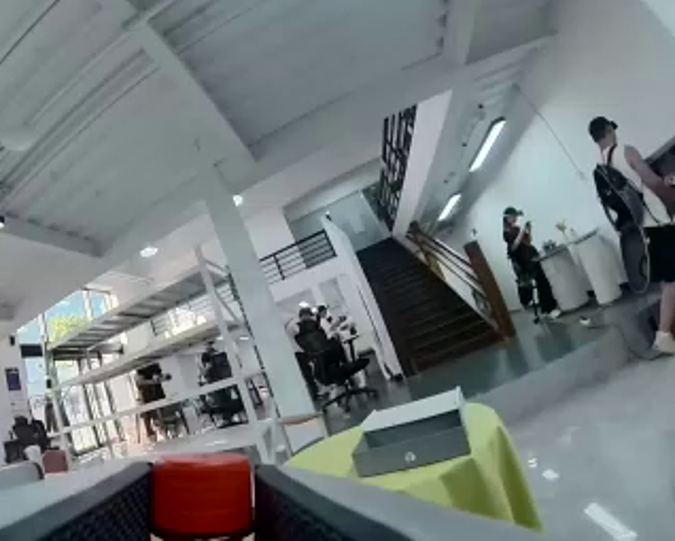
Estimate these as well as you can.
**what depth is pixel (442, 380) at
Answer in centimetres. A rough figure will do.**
319 centimetres

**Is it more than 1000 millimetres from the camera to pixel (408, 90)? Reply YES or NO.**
YES

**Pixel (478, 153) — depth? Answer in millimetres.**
4212 millimetres

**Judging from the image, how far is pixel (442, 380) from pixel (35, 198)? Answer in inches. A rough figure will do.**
159 inches

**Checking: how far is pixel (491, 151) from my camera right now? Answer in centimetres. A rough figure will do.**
458 centimetres

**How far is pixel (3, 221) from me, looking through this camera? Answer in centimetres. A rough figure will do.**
138 centimetres

